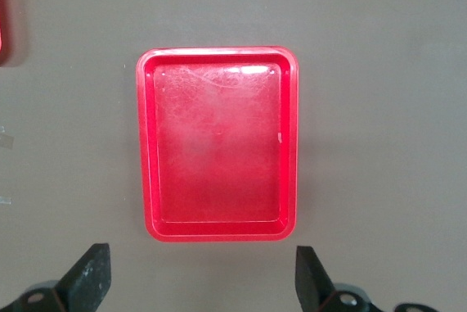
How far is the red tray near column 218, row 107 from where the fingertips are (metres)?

0.405 metres

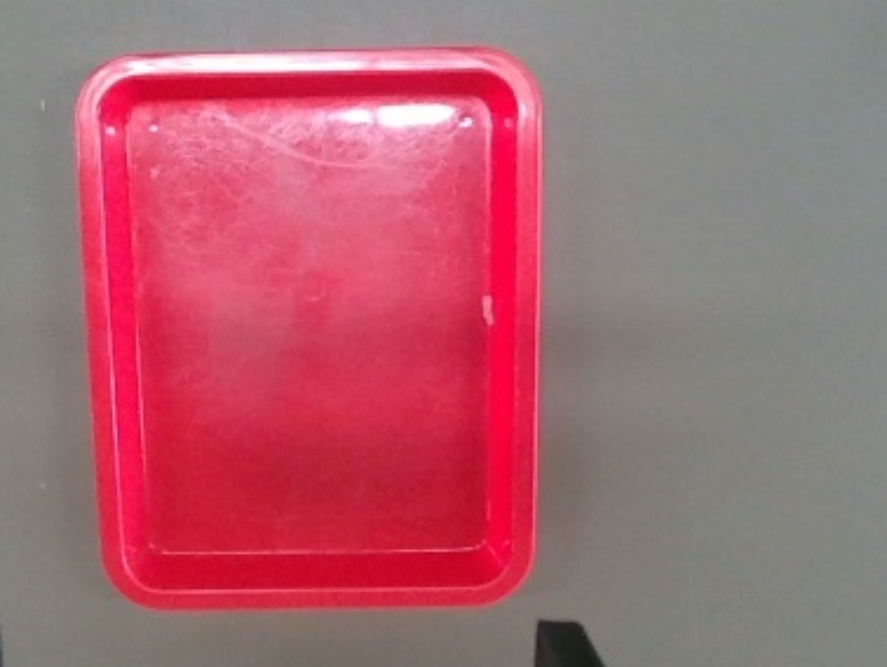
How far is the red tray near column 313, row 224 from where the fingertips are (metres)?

0.405 metres

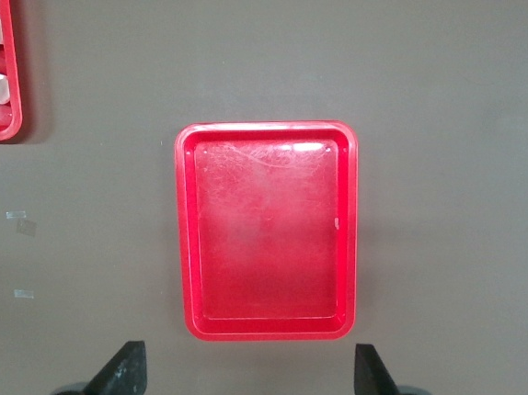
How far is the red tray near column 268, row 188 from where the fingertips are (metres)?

0.403 metres

